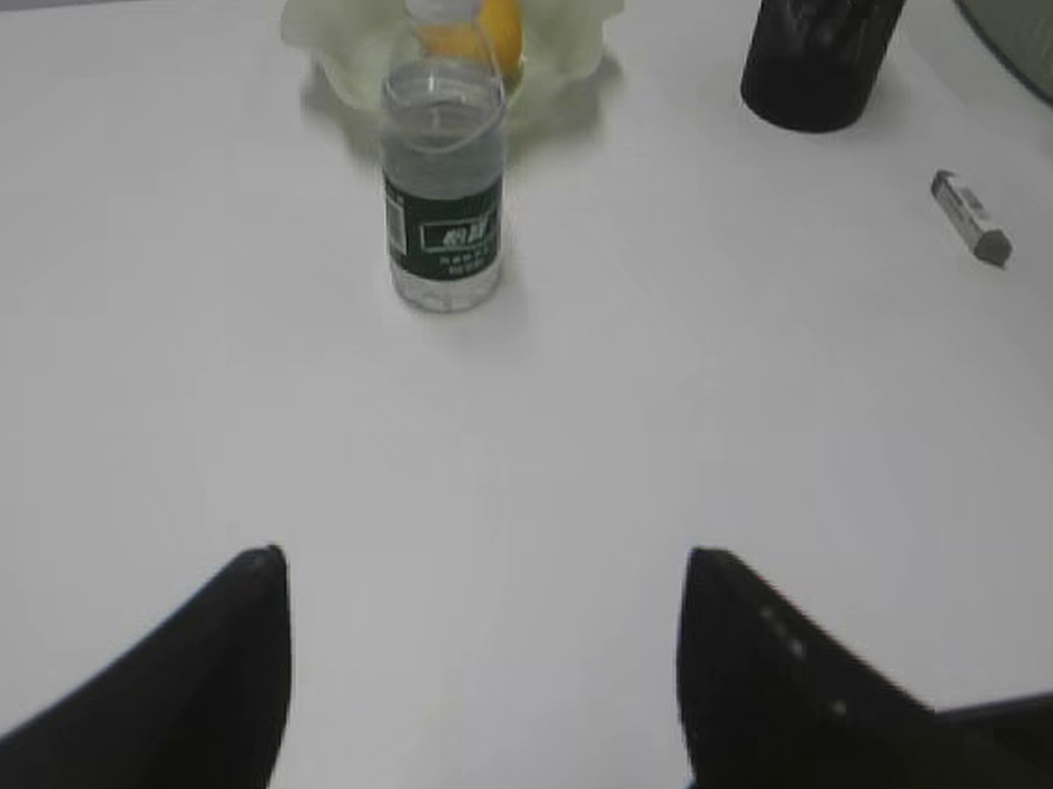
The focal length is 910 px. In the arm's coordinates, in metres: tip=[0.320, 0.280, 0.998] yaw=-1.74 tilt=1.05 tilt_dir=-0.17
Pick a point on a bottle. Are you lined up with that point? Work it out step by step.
Bottle: pixel (444, 182)
Going straight down, the gripper lands: below the picture
Error right in the picture: about -0.012 m
Error up in the picture: about 0.272 m
Picture right, in the arm's axes = (cos(yaw), sin(yaw)) = (cos(-1.74), sin(-1.74)) = (-0.168, -0.986)
Picture up, in the arm's axes = (-sin(yaw), cos(yaw)) = (0.986, -0.168)
Move = error right * picture right + error up * picture up = -0.012 * (-0.168, -0.986) + 0.272 * (0.986, -0.168) = (0.270, -0.034) m
New position = tip + move = (0.320, 0.280) + (0.270, -0.034) = (0.590, 0.246) m
Distance to move = sqrt(0.270^2 + (-0.034)^2) = 0.272 m
Lined up (within 0.02 m)? 0.272 >= 0.02, so no
